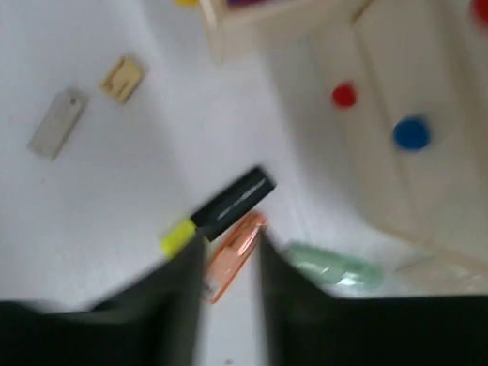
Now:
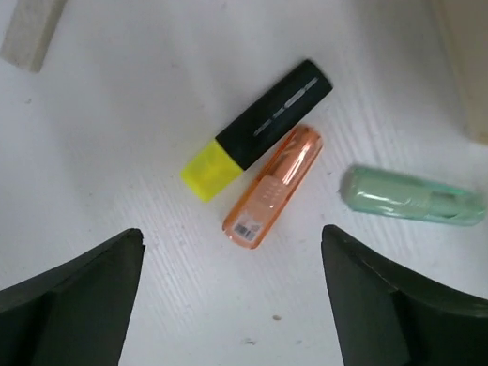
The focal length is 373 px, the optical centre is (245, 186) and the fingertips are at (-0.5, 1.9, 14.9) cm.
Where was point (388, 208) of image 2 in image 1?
[315, 274]
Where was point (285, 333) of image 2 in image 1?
out of view
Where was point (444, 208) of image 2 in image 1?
[355, 275]
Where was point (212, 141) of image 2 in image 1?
[185, 220]
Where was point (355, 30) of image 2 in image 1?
[292, 147]
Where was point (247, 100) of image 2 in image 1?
[215, 191]
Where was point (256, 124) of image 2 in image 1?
[220, 209]
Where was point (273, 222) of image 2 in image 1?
[229, 283]
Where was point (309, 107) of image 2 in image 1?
[258, 199]
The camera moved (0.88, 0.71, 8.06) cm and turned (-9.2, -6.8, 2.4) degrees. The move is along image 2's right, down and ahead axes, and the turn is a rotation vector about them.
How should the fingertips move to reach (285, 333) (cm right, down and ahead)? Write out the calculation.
Match in image 1: out of view, so can't triangulate
Depth ≈ 25.9 cm
Right of the camera ≈ 2.9 cm
Down from the camera ≈ 10.3 cm
From the fingertips = (right, down, depth) − fingertips = (2.9, 10.3, 25.9) − (-0.5, 1.9, 14.9) = (3.4, 8.4, 11.0) cm
Is that point where the fingertips would close? no
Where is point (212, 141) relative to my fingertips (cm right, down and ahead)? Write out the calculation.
Match in image 1: (185, 220)
Lens distortion: small
Corrected for the turn = (185, 220) rotated by (9.2, 6.8, -2.4) degrees = (230, 161)
Disparity in y = 161 − 141 = 20 px
Pixels from centre = 161 − 186 = -25 px
Depth = (focal length × move down − pixels from centre × move ahead) ÷ disparity = (373 × 0.71 − (-25) × 8.06) ÷ 20 = (264.83 − (-201.5)) ÷ 20 = 466.33 ÷ 20 = 23.3 cm
Right of the camera = (x − centre x) × depth ÷ focal length = (212 − 245) × 23.3 ÷ 373 = -2.1 cm
Down from the camera = (y − centre y) × depth ÷ focal length = (141 − 186) × 23.3 ÷ 373 = -2.8 cm
From the fingertips = (right, down, depth) − fingertips = (-2.1, -2.8, 23.3) − (-0.5, 1.9, 14.9) = (-1.6, -4.7, 8.4) cm
Is that point where the fingertips would close? no
